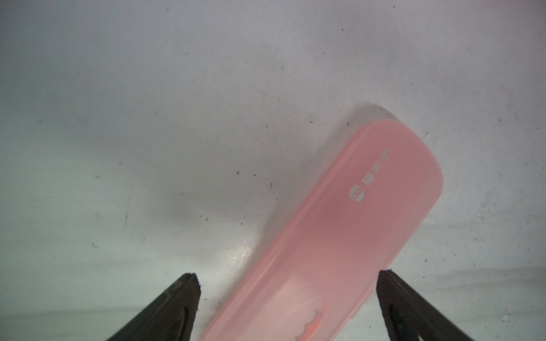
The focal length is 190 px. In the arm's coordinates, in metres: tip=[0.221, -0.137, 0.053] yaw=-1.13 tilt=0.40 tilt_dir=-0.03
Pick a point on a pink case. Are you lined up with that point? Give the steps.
Pink case: pixel (308, 286)
Where the gripper would land: (269, 241)
Gap right in the picture ≈ 0.029 m
Gap up in the picture ≈ -0.036 m
Picture right, in the arm's axes = (cos(yaw), sin(yaw)) = (cos(-1.13), sin(-1.13)) = (0.427, -0.904)
Picture up, in the arm's axes = (-sin(yaw), cos(yaw)) = (0.904, 0.427)
Move = gap right × picture right + gap up × picture up = 0.029 × (0.427, -0.904) + (-0.036) × (0.904, 0.427) = (-0.020, -0.042) m
Target = tip + move = (0.221, -0.137) + (-0.020, -0.042) = (0.201, -0.179) m
Length of the move = √((-0.020)² + (-0.042)²) = 0.047 m
Lined up (within 0.02 m)? 0.047 ≥ 0.02, so no
